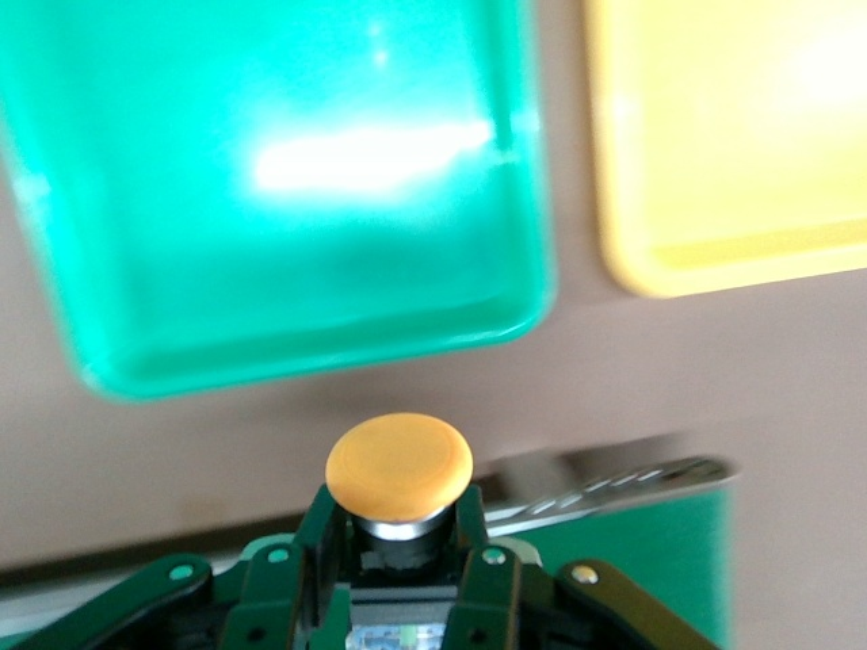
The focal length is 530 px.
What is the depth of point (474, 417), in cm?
32.4
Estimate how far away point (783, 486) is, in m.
0.357
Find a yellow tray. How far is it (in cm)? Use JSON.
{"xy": [729, 102], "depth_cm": 29.1}
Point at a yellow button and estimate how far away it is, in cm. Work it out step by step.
Position in the image: (401, 466)
Endpoints: (327, 467), (472, 467)
Apparent span = 472 - 327 = 145 px
Actual span ≈ 3.9 cm
Distance from the camera = focal length * actual span / apparent span = 530 * 3.9 / 145 = 14.3 cm
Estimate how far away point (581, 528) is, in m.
0.271
